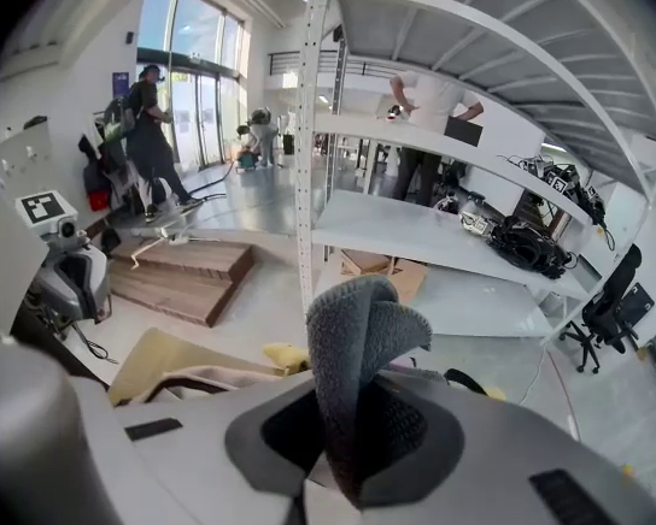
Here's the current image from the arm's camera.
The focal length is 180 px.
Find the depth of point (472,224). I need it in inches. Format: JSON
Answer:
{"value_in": 31.0}
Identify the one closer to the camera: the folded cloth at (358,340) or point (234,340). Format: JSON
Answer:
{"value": "folded cloth at (358,340)"}
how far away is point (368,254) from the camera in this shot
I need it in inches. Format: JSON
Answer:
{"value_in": 46.3}
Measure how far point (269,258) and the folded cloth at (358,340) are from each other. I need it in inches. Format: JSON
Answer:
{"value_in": 61.0}
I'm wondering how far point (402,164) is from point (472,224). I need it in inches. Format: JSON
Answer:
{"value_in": 43.2}
